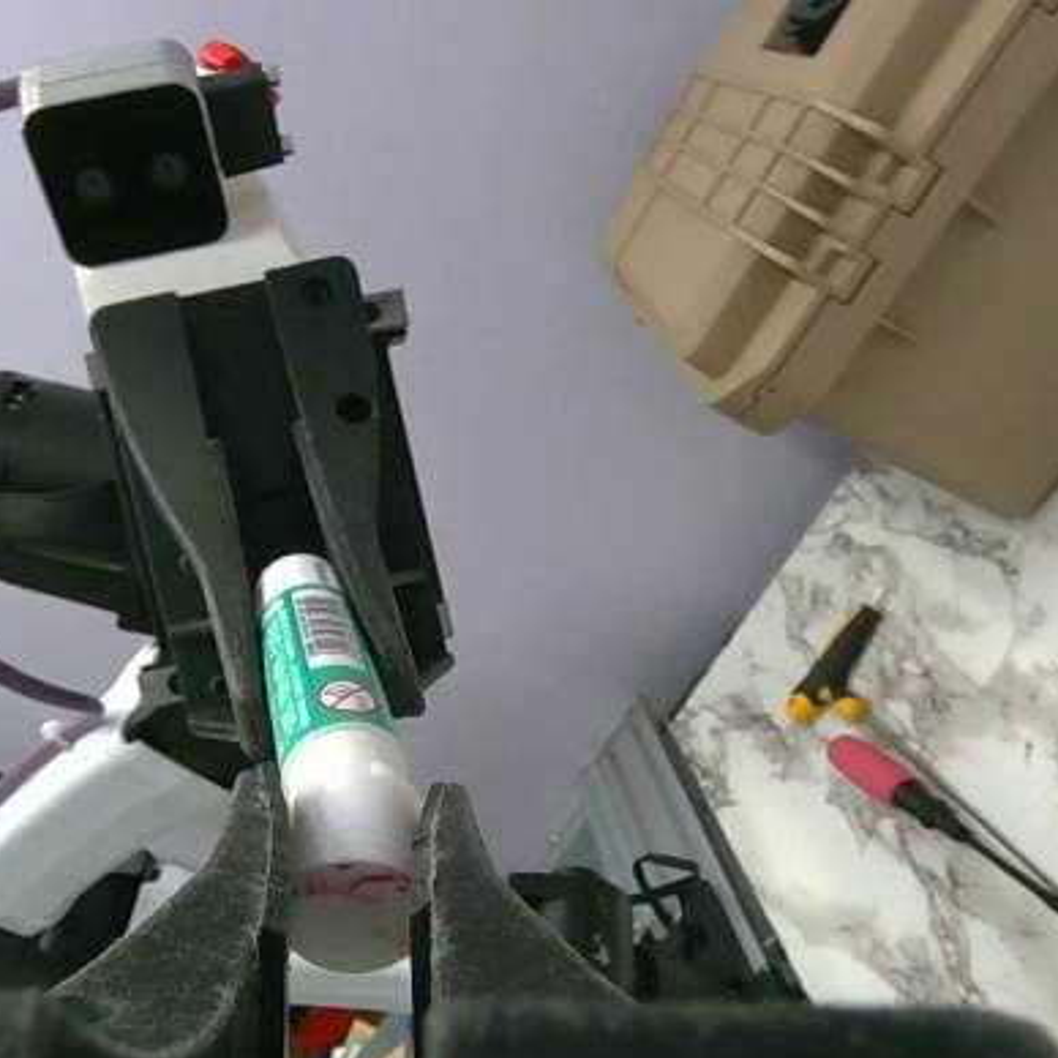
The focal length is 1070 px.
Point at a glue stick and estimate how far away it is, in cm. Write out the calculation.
Location: (350, 792)
Endpoints: (281, 767), (404, 755)
Size in the image = sqrt((404 - 281)^2 + (767 - 755)^2) = 124 px
True size ≈ 1.8 cm
Depth = focal length * true size / size in the image = 1070 * 1.8 / 124 = 15.5 cm
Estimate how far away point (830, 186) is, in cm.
42.9
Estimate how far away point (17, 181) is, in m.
0.62
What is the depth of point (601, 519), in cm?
75.8
